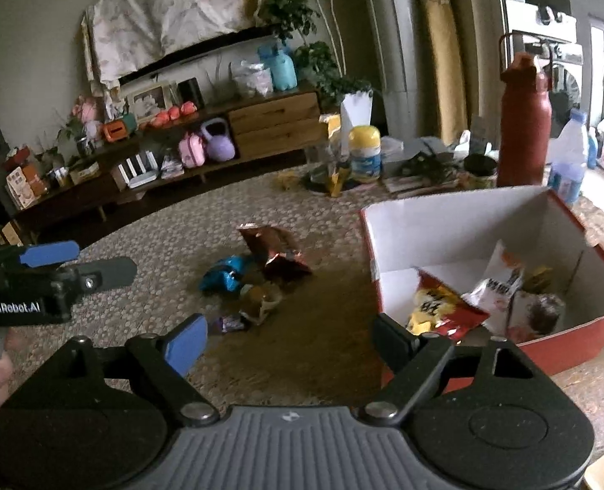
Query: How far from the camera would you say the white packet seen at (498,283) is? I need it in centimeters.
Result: 30.7
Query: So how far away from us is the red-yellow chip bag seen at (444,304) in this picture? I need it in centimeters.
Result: 26.3
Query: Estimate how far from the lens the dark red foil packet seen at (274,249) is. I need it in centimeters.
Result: 41.5
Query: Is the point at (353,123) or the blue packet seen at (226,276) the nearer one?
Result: blue packet seen at (226,276)
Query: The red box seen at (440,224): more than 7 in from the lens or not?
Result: Yep.
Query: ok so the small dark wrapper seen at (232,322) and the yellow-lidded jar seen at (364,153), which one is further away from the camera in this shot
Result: yellow-lidded jar
